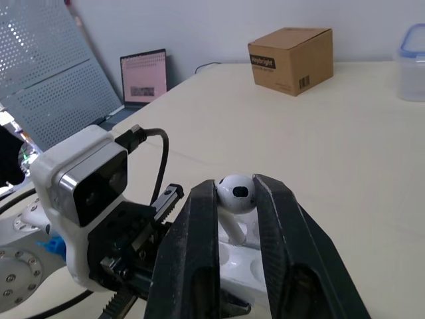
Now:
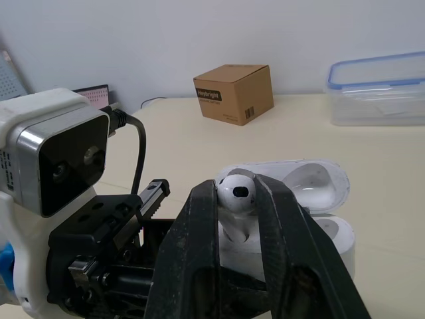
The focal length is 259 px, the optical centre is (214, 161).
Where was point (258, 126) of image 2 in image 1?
[312, 97]
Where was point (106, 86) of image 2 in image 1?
[164, 51]
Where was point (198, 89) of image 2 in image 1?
[252, 55]
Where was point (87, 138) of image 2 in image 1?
moved
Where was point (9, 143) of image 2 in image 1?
moved
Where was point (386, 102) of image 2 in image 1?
out of view
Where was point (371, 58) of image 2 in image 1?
out of view
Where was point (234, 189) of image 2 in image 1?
moved
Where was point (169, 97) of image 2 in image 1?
[224, 62]
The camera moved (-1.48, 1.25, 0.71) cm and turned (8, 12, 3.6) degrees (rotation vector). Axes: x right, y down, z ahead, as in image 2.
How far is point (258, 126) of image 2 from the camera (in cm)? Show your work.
Same point in image 1: (312, 97)
Lens distortion: small
Corrected for the turn = (312, 97) rotated by (-8, -12, -3.6) degrees = (249, 133)
Disparity in x = 249 - 258 = -9 px, too small to triangulate
Estimated depth ≈ 52.8 cm
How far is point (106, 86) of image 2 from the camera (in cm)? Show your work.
Same point in image 1: (164, 51)
Lens distortion: small
Corrected for the turn = (164, 51) rotated by (-8, -12, -3.6) degrees = (102, 91)
Disparity in y = 91 - 86 = 5 px, too small to triangulate
Estimated depth ≈ 89.0 cm
